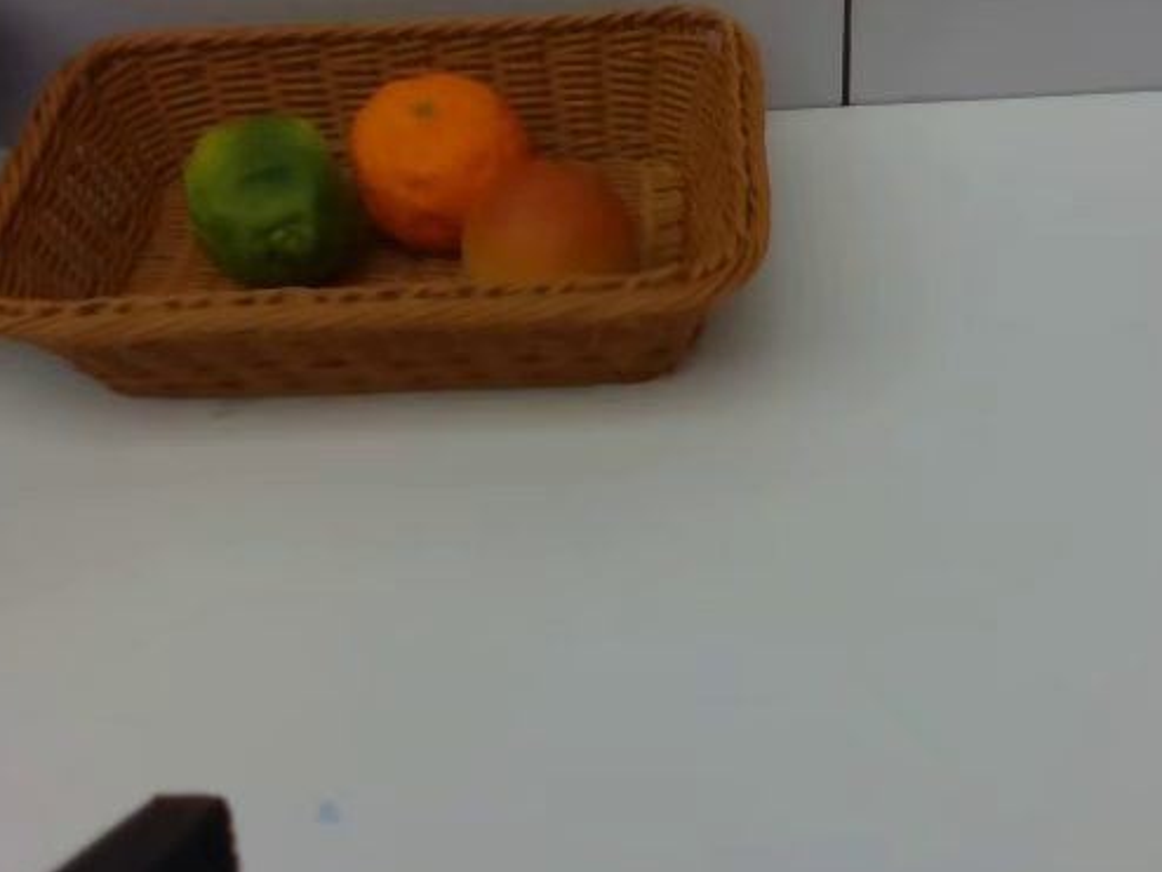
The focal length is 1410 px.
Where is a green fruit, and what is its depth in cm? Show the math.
Pixel: (269, 200)
Opposite edges: (194, 230), (350, 175)
Size in the image = sqrt((350 - 194)^2 + (230 - 175)^2) = 165 px
Actual size: about 6.3 cm
Depth = focal length * actual size / size in the image = 1410 * 6.3 / 165 = 53.8 cm
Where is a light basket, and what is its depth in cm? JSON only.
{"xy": [368, 349], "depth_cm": 51.5}
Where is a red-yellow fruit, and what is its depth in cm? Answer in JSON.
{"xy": [546, 219], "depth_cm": 51.9}
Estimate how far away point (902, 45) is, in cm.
64.1
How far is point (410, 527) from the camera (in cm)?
50.3
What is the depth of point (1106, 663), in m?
0.443
